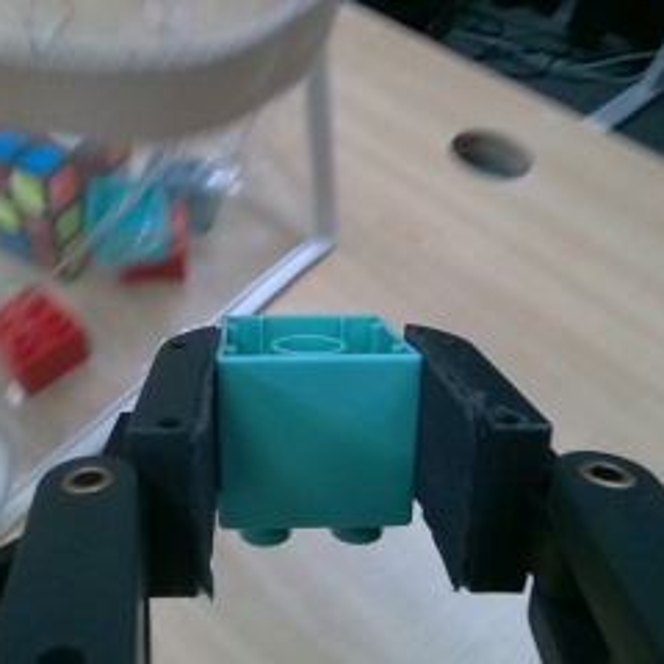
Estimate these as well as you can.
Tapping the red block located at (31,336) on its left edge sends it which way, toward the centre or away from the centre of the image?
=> toward the centre
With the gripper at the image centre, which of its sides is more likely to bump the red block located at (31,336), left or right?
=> left
